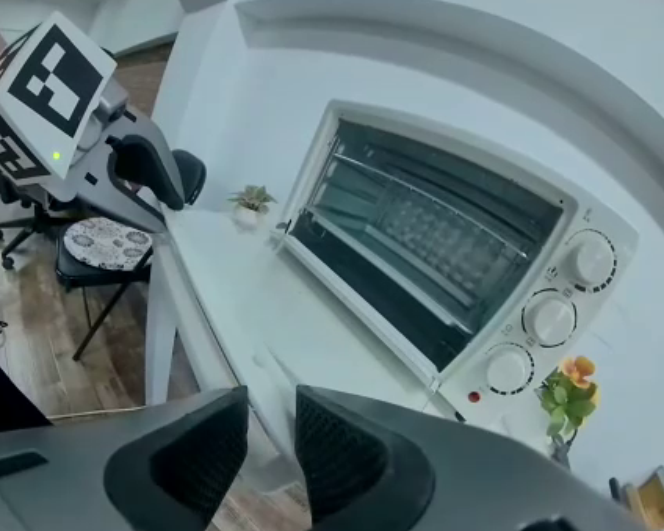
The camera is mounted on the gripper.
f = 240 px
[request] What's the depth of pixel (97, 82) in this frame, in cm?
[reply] I'd estimate 8.2 cm.
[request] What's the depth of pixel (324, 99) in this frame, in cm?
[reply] I'd estimate 76.2 cm.
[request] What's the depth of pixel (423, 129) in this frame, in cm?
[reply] I'd estimate 26.0 cm.
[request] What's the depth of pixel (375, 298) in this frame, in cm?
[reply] I'd estimate 33.4 cm.
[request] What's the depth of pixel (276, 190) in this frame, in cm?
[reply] I'd estimate 89.8 cm.
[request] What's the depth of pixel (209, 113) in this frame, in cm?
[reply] I'd estimate 88.7 cm.
